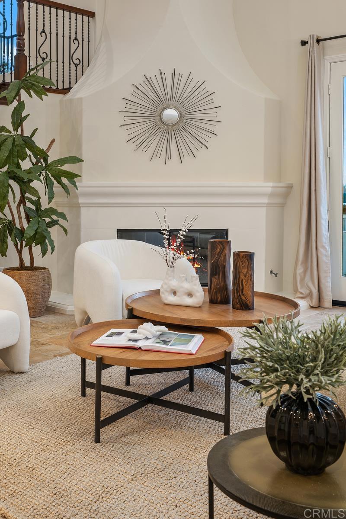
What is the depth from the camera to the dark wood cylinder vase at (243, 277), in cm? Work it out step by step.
Opposite edges: (243, 251), (243, 310)
Physical span parallel to the image plane ≈ 35.2 cm
Span in the image = 310 - 251 = 59 px
Focal length ≈ 560 px
Distance = focal length * physical span / span in the image = 560 * 35.2 / 59 = 334.1 cm
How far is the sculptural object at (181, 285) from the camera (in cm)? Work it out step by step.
Opposite edges: (159, 292), (203, 292)
Physical span parallel to the image plane ≈ 27.1 cm
Span in the image = 203 - 159 = 44 px
Distance = focal length * physical span / span in the image = 560 * 27.1 / 44 = 344.9 cm
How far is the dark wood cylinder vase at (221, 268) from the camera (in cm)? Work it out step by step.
Opposite edges: (219, 239), (219, 304)
Physical span parallel to the image plane ≈ 40.9 cm
Span in the image = 304 - 239 = 65 px
Distance = focal length * physical span / span in the image = 560 * 40.9 / 65 = 352.4 cm
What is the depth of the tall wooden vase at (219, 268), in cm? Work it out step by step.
Opposite edges: (219, 239), (220, 304)
Physical span parallel to the image plane ≈ 40.9 cm
Span in the image = sqrt((220 - 219)^2 + (304 - 239)^2) = 65 px
Distance = focal length * physical span / span in the image = 560 * 40.9 / 65 = 352.4 cm
